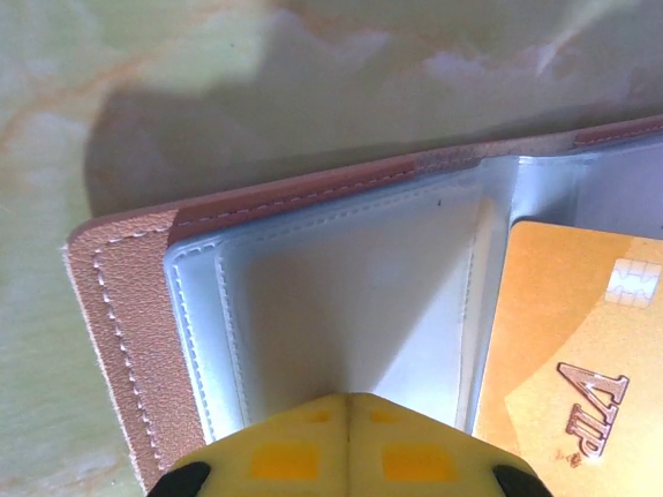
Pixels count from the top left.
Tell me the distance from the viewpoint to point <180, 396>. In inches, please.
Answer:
3.1 inches
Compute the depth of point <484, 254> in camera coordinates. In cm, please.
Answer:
9.8 centimetres
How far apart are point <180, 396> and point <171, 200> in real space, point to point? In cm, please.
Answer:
3.4 centimetres
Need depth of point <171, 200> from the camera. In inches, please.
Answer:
2.7 inches
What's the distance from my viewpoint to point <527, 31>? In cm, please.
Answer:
8.8 centimetres
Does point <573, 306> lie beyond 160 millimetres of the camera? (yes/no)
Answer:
no
